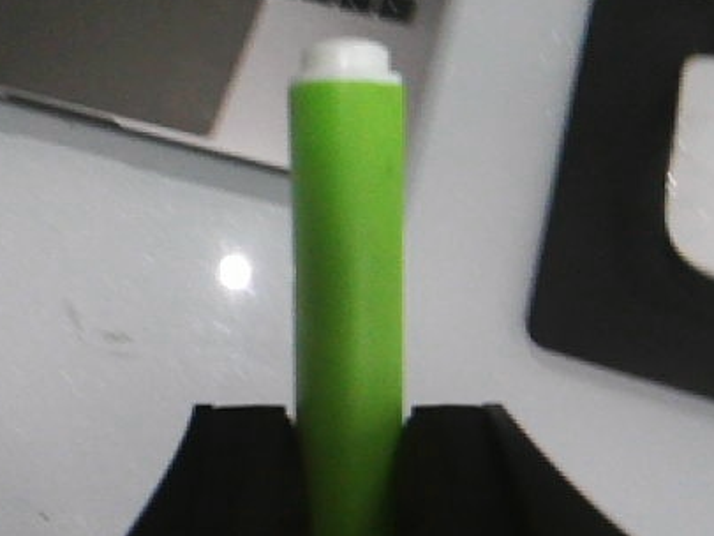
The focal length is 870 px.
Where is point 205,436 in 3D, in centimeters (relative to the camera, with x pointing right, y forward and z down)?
(-1.8, 10.3, 2.0)

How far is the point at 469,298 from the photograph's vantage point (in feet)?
1.151

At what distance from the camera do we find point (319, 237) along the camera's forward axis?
10.2 centimetres

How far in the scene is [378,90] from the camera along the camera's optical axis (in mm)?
100

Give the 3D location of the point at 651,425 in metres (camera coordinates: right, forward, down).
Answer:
(0.109, 0.329, 0.058)

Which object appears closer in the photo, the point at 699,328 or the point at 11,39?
the point at 699,328

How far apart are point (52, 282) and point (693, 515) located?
10.07 inches

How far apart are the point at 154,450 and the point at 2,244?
110 millimetres

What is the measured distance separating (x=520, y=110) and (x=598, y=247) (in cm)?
7.7

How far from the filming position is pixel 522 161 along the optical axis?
384mm

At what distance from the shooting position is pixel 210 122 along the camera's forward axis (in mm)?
376

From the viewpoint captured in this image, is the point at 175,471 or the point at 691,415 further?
the point at 691,415

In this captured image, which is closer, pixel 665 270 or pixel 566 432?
pixel 566 432

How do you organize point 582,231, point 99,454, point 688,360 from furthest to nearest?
1. point 582,231
2. point 688,360
3. point 99,454

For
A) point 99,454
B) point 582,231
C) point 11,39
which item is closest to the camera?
point 99,454

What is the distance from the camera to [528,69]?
1.341 feet

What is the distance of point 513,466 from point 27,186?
0.318m

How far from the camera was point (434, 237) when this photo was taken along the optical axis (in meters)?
0.363

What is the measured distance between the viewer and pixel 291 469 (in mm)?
100

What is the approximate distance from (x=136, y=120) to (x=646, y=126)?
22.6 cm

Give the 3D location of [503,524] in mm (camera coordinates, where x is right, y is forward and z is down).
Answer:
(15, 92, 27)

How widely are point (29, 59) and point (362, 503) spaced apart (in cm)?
34.0

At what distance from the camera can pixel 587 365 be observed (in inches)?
13.37
